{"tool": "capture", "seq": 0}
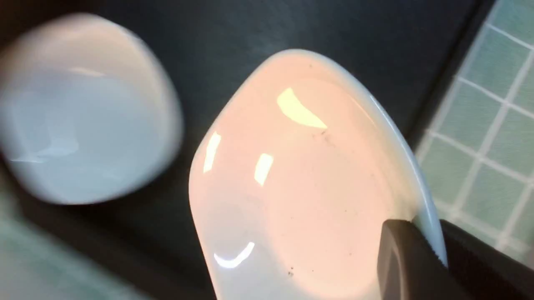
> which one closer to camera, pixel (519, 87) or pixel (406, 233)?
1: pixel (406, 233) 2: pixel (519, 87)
1
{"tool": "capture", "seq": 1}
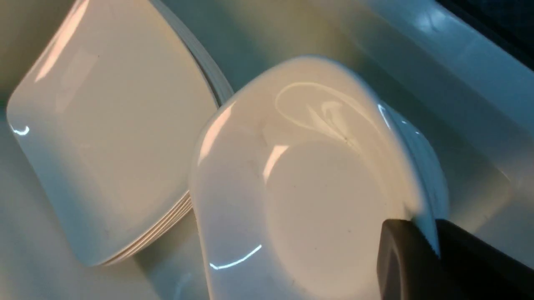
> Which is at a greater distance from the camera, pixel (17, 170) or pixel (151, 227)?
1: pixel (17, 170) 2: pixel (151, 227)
1
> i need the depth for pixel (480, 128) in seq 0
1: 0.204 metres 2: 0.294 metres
2
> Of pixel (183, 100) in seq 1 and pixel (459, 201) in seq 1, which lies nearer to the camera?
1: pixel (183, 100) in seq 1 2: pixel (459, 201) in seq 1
2
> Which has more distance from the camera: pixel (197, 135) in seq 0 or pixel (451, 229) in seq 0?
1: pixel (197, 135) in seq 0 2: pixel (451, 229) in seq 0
1
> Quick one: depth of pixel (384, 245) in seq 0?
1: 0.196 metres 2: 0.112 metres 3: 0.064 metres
2
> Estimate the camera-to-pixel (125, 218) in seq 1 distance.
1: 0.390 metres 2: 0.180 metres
1
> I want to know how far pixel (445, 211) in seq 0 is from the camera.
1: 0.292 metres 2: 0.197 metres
1
